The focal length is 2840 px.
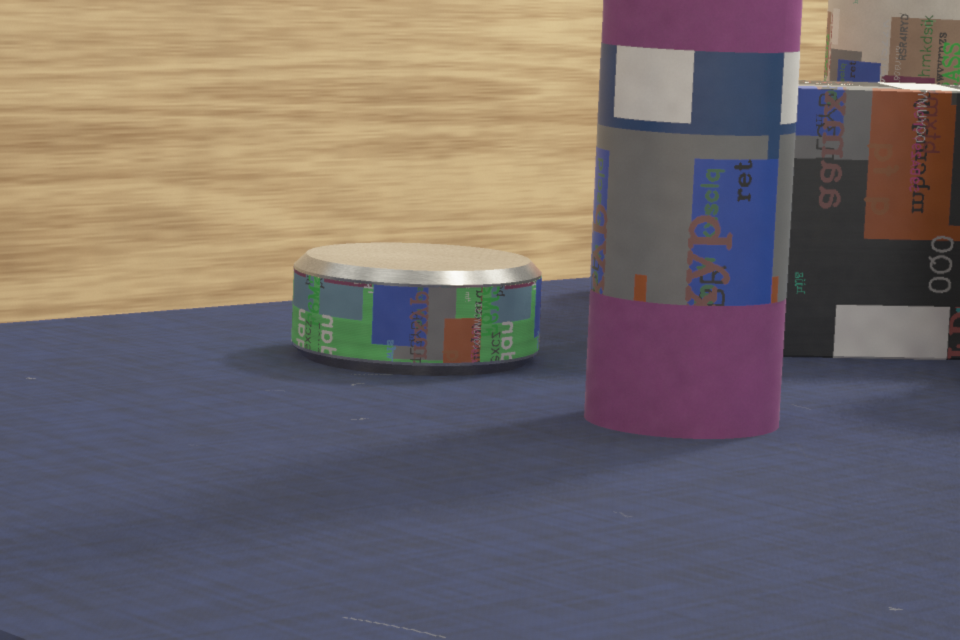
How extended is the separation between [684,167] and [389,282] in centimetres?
13.7

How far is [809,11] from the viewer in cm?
177.4

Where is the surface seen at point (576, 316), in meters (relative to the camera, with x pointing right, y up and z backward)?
(0.037, 0.001, -1.094)

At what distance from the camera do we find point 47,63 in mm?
1404

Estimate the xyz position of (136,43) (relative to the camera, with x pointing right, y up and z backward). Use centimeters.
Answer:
(-17.4, 14.0, -143.8)

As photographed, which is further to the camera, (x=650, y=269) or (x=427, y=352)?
(x=427, y=352)

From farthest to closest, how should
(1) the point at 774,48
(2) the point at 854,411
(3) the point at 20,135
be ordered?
(3) the point at 20,135 → (2) the point at 854,411 → (1) the point at 774,48

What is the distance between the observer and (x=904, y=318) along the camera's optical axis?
3.336 feet

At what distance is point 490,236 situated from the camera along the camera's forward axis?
161.8 centimetres

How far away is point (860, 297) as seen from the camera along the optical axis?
3.324 feet

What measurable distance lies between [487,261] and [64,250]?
0.50m

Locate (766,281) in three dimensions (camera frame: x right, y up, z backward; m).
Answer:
(0.086, 0.012, -0.850)

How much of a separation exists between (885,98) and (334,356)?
22.0 cm

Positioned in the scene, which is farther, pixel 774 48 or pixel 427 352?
pixel 427 352

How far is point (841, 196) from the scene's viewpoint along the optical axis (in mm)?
1007

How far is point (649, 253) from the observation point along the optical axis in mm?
842

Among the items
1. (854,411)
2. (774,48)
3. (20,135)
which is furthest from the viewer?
(20,135)

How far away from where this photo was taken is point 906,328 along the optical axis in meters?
1.02

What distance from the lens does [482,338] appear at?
94.2 cm

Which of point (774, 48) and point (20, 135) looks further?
point (20, 135)

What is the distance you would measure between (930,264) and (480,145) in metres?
0.61

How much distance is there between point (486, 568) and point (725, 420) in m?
0.20

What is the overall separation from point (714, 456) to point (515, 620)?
8.25 inches
